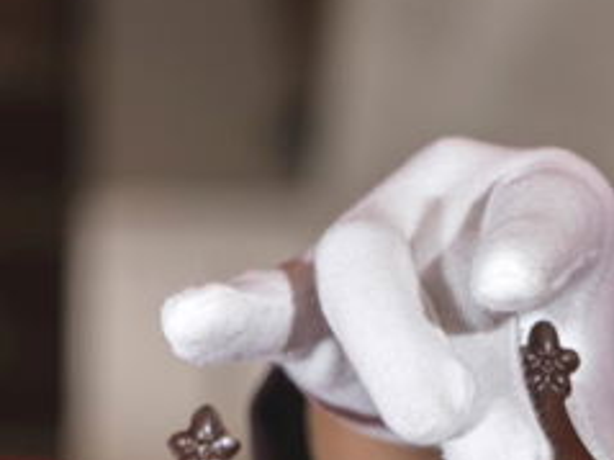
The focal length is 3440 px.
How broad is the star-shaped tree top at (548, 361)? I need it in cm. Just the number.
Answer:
1.3
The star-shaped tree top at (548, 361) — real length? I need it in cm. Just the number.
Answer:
1.9
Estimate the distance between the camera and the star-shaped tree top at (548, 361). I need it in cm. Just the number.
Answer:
84.4
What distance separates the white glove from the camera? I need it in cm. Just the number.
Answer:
88.0
